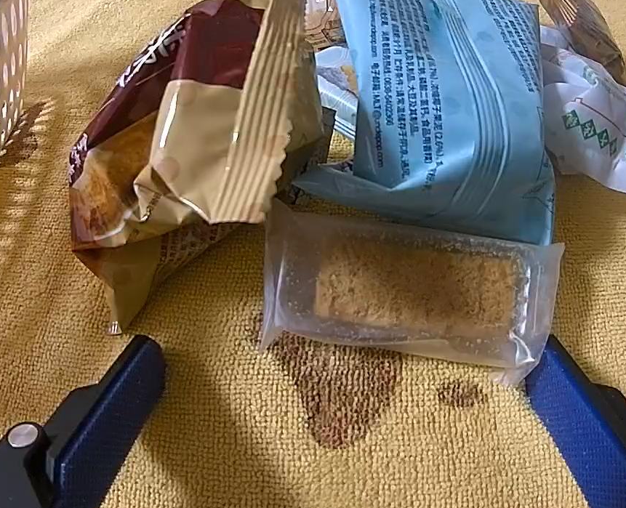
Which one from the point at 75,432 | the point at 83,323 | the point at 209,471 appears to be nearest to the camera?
the point at 75,432

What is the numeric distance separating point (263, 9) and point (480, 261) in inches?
3.20

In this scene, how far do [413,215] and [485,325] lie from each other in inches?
1.31

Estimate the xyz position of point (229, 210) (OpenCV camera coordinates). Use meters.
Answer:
(-0.015, -0.008, 0.077)

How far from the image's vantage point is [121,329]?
0.120 meters

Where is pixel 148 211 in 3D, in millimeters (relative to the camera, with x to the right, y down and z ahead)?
(-37, -9, 97)

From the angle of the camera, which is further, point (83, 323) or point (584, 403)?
point (83, 323)

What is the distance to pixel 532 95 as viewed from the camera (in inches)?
3.96

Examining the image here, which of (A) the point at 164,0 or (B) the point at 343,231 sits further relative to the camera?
(A) the point at 164,0

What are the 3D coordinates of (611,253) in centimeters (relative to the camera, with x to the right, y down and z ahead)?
(9.8, 0.2, 12.4)

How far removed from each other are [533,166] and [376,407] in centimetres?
7.1

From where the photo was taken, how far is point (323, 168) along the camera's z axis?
107 mm

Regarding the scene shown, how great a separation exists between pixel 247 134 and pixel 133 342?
0.060 metres

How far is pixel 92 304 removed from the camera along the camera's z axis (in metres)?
0.126

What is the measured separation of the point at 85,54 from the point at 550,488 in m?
0.263

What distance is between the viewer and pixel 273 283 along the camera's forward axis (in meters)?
0.111

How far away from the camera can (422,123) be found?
9.7cm

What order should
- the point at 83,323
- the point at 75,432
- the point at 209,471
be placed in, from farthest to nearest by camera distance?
the point at 83,323
the point at 209,471
the point at 75,432

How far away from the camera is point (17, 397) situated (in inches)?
4.30

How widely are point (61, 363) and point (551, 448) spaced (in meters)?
0.138

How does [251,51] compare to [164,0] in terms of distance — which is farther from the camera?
[164,0]

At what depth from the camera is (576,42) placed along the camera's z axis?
0.139m

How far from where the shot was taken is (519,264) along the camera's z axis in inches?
4.18
